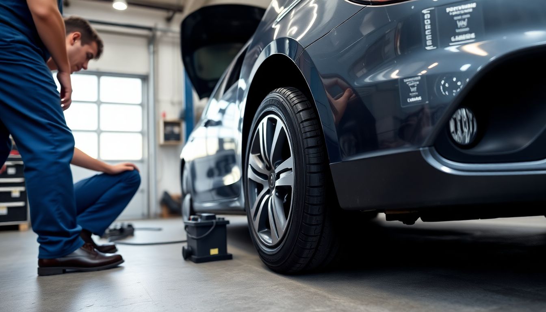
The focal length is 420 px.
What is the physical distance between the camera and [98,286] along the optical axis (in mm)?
1477

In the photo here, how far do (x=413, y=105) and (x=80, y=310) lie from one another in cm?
103

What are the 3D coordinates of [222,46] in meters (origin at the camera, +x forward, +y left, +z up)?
(3.40, 0.41, 0.89)

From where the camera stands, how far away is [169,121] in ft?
26.4

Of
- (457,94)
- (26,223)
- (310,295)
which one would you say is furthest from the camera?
(26,223)

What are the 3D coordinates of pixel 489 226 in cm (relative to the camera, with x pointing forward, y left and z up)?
(294, -151, -49)

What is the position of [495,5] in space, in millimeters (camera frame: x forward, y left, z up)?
(947, -502, 339)

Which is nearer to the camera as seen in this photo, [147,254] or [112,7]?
[147,254]

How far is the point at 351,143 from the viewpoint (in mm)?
1133

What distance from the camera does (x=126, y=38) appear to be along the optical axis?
27.1 ft

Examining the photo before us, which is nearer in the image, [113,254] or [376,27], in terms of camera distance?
[376,27]

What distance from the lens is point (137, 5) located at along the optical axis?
8.11 meters

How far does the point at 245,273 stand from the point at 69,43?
1363 mm

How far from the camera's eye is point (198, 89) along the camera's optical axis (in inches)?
138

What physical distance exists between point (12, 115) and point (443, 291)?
62.3 inches

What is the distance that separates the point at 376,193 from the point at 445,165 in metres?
0.19

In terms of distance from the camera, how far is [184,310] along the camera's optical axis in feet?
3.56

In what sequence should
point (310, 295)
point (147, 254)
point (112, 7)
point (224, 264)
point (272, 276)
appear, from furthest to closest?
point (112, 7)
point (147, 254)
point (224, 264)
point (272, 276)
point (310, 295)

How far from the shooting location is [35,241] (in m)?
3.51

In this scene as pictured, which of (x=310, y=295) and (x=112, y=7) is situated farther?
(x=112, y=7)

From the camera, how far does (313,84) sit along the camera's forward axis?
49.6 inches

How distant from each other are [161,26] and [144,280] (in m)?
7.85

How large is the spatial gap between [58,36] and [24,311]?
1004 millimetres
